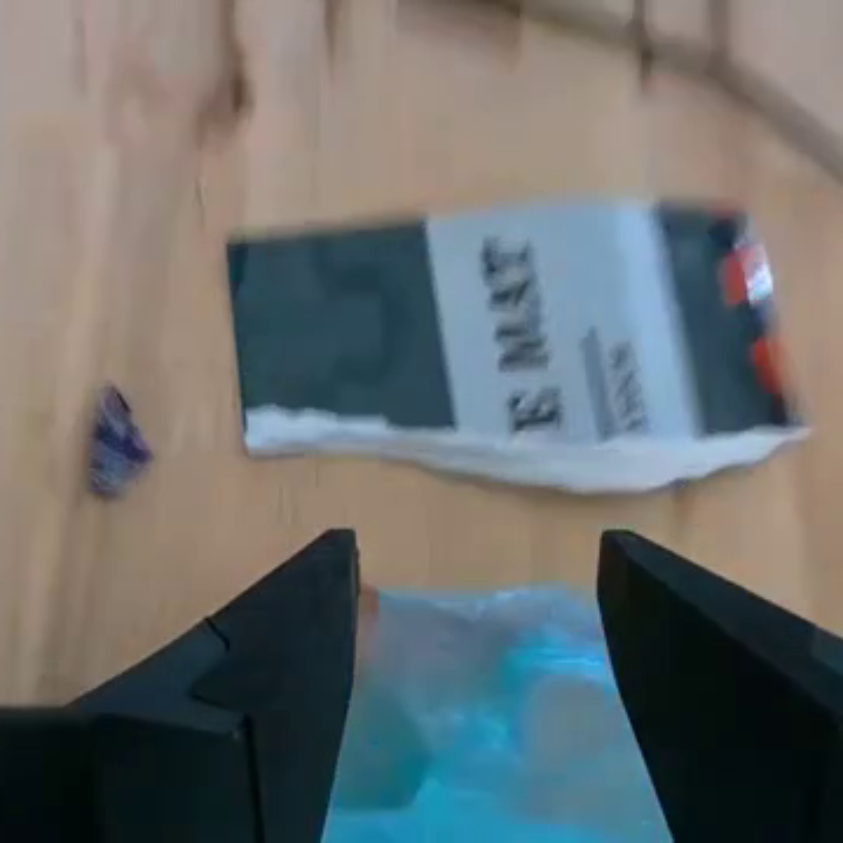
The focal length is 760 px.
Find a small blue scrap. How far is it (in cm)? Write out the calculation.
Position in the image: (115, 448)
Opposite edges: (120, 392), (120, 492)
Size in pixels = 492 - 392 = 100 px
Real size ≈ 2.7 cm
Depth = focal length * real size / size in pixels = 760 * 2.7 / 100 = 20.5 cm
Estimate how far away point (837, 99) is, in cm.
28.2
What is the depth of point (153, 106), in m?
0.222
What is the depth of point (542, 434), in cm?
21.9
